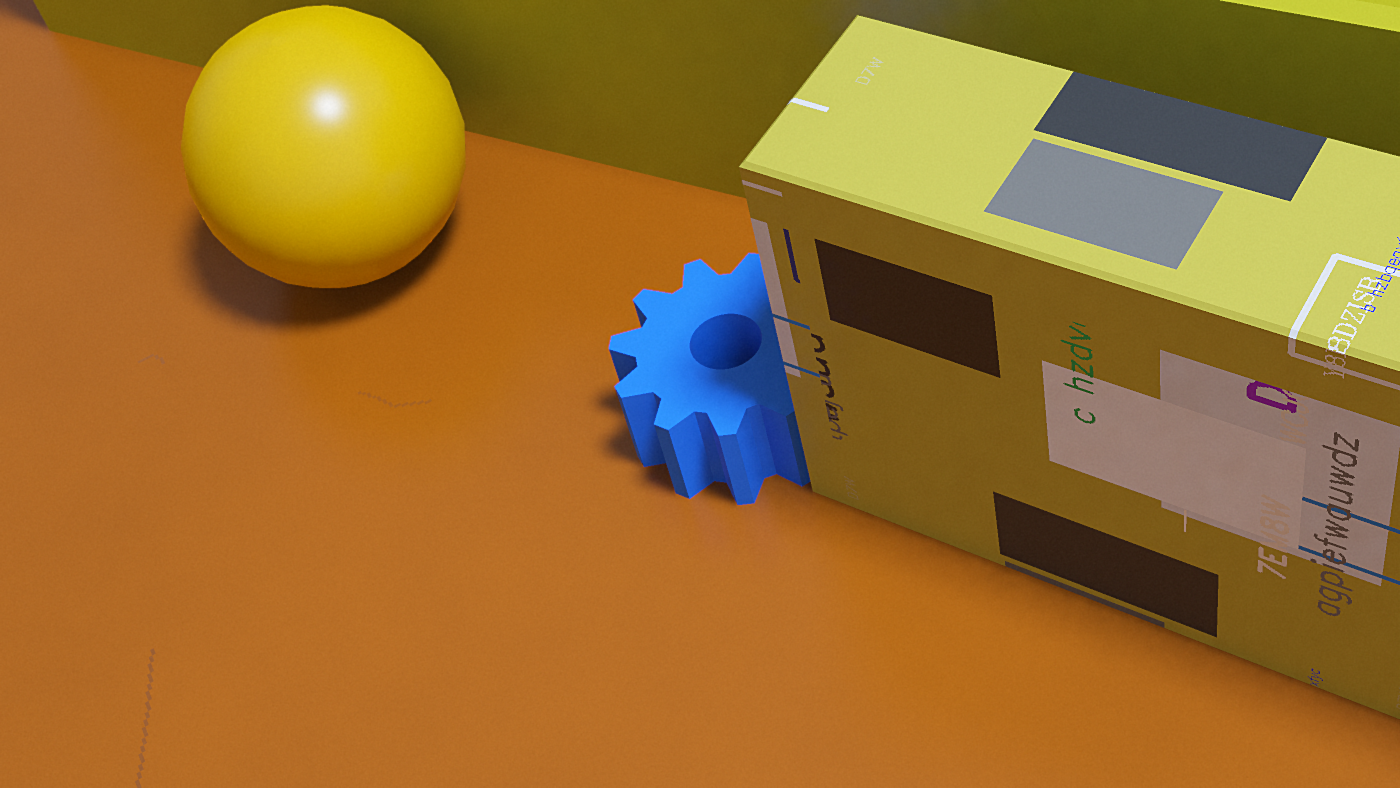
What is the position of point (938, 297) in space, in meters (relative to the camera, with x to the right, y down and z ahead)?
(0.036, -0.014, 0.304)

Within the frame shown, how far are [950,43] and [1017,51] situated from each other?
42mm

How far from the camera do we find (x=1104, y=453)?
1.019 feet

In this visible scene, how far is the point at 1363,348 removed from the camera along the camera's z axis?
0.865ft

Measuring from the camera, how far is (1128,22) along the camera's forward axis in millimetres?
337

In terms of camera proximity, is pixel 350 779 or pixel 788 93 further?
pixel 788 93

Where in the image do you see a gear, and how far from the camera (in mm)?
[702,399], 362 mm

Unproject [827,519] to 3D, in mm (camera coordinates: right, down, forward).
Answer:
(23, 23, 366)

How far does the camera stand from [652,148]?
424mm

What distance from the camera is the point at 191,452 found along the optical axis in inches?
15.92

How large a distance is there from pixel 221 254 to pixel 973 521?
18.4 cm

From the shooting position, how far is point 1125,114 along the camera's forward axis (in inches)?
11.75

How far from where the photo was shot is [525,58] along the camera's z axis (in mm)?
421

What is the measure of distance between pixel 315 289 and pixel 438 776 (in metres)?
0.125

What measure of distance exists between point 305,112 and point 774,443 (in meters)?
0.109

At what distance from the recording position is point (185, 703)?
0.366 m

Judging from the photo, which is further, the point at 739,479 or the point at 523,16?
the point at 523,16

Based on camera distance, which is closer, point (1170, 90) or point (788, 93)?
point (1170, 90)
